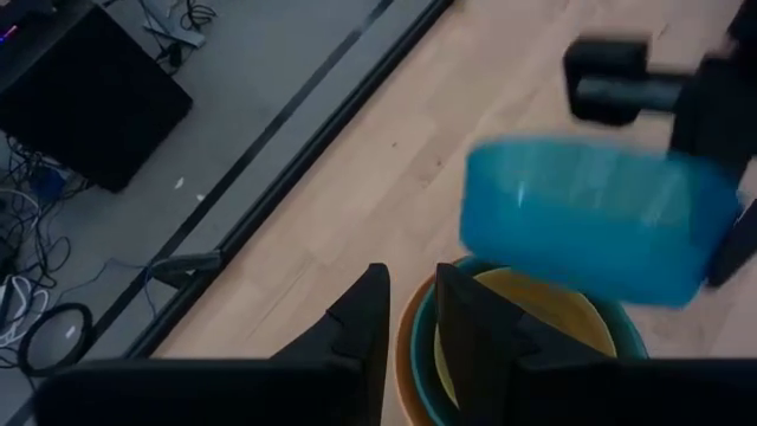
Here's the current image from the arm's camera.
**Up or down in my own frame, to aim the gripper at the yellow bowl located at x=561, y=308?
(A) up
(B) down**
(B)

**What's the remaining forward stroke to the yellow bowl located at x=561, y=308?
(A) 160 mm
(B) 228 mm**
(A)

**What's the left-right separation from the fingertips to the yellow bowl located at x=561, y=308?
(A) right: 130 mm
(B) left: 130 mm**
(A)

